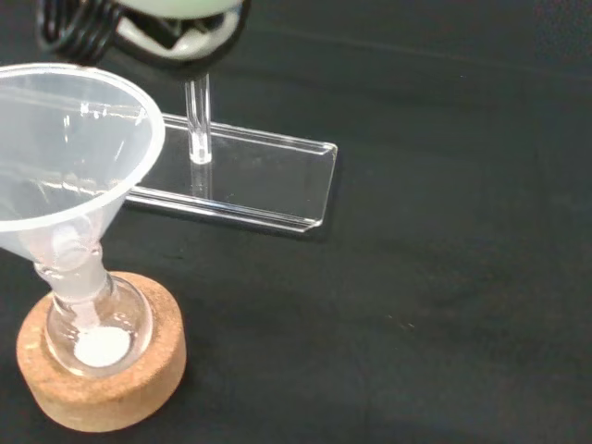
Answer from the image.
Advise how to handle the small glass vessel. Gently, keeping it upright
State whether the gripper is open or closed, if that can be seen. Can't tell from this view
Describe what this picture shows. A translucent funnel sits in a small glass flask containing white material on a cork ring, beside a clear plastic stand on a dark surface.
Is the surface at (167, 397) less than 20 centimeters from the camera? no
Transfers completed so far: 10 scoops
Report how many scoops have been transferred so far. 10 scoops
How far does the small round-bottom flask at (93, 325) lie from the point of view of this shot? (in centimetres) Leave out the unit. 26.6
